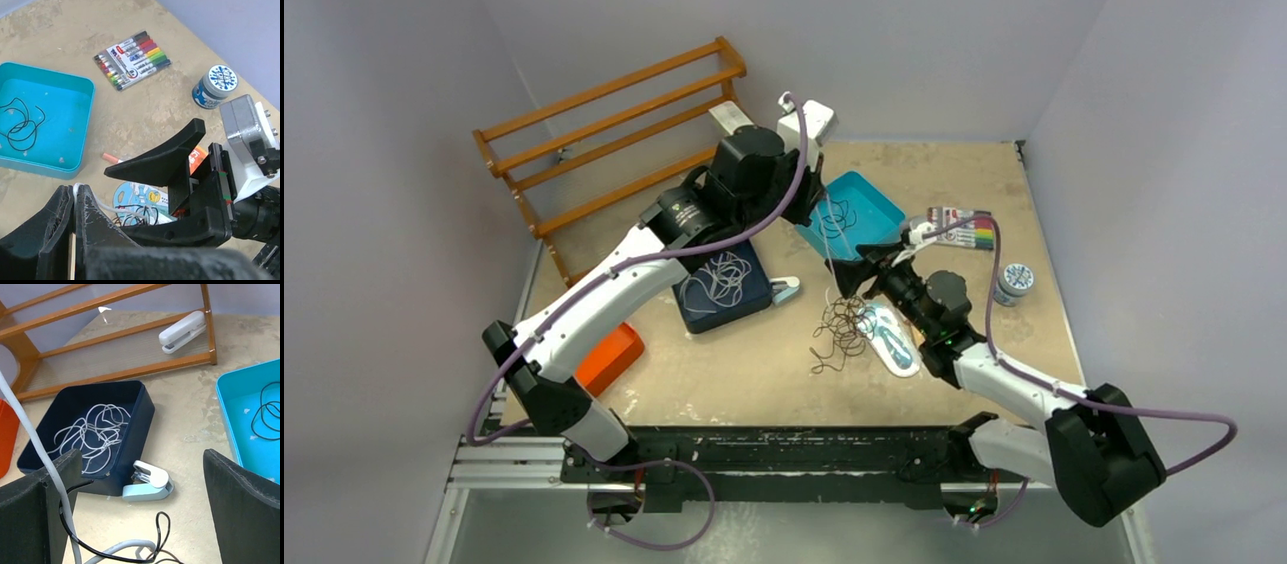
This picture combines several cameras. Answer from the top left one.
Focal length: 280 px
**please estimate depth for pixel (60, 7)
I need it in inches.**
Estimated at 24.8 in.

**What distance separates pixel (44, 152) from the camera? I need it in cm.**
The depth is 49.6 cm.

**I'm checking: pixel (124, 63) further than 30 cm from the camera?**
Yes.

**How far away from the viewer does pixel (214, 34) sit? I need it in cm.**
Maybe 70.6 cm.

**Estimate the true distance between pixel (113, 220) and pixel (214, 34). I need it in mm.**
It comes to 499 mm.

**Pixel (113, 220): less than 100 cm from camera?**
Yes.

